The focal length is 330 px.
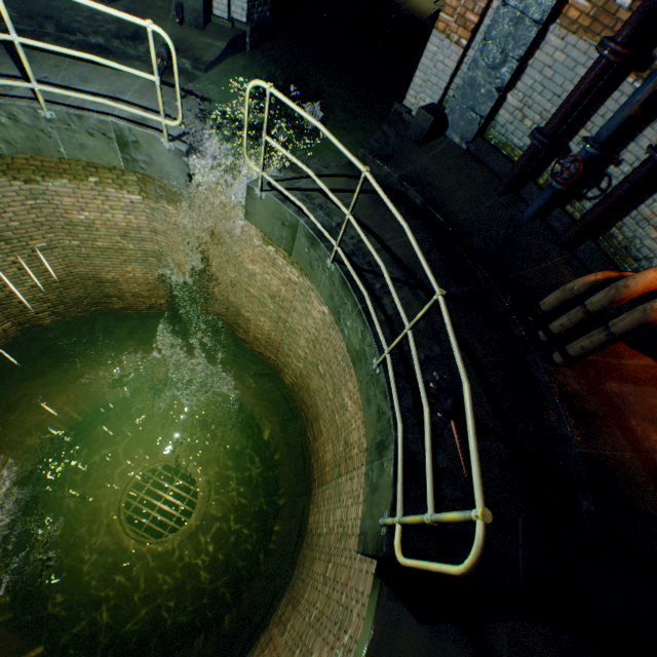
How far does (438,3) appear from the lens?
13.2 m

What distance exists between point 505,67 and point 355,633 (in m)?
7.06

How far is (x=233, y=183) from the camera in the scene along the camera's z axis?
500cm

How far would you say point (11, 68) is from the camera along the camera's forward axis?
433cm

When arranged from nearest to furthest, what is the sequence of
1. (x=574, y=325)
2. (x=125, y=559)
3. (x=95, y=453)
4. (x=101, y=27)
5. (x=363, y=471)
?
1. (x=574, y=325)
2. (x=363, y=471)
3. (x=101, y=27)
4. (x=125, y=559)
5. (x=95, y=453)

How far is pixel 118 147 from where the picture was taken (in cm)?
461

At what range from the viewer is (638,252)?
4.12 meters

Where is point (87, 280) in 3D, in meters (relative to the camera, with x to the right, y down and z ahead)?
(-5.26, -1.04, 7.18)

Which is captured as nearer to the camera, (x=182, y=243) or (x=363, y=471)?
(x=363, y=471)

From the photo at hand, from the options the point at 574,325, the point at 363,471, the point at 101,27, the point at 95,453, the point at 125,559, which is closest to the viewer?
the point at 574,325

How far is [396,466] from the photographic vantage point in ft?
9.58

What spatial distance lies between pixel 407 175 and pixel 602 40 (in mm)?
2509

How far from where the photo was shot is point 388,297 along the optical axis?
13.0ft

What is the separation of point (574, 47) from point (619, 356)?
3902 millimetres

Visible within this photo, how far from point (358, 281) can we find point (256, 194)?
2.07 meters

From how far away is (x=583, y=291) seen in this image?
3.68m

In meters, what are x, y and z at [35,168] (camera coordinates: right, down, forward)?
(-4.45, -2.43, 4.99)

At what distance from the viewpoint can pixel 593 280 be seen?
3658 mm

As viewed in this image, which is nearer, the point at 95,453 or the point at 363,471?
the point at 363,471

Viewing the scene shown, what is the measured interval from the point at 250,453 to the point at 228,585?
4037 mm

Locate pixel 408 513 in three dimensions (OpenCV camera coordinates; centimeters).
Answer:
(67, 156, 276)

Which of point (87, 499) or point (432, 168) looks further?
point (87, 499)

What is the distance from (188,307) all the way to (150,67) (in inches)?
188
